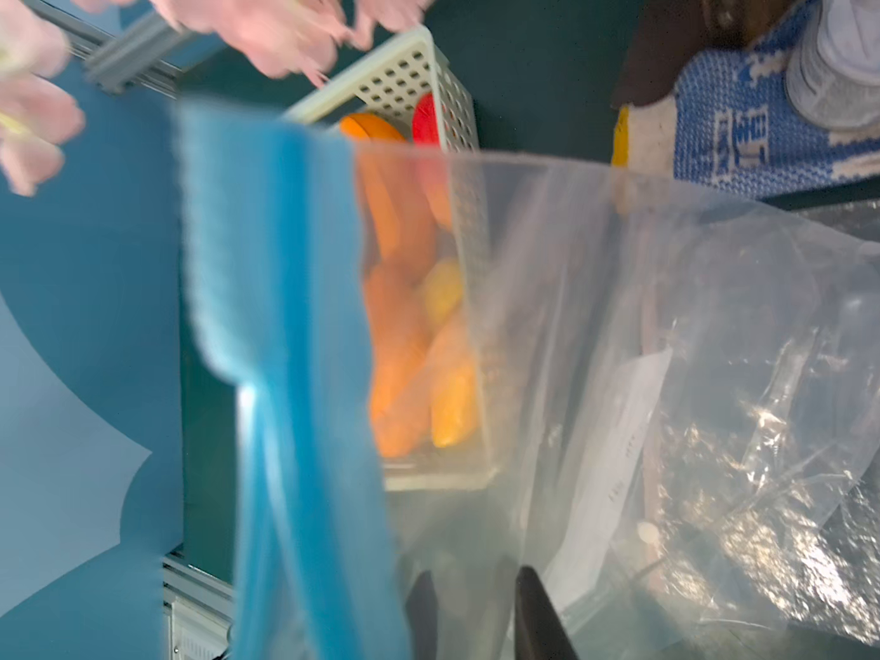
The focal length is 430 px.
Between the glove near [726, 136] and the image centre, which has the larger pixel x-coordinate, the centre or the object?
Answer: the object
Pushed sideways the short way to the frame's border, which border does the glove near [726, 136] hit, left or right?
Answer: right
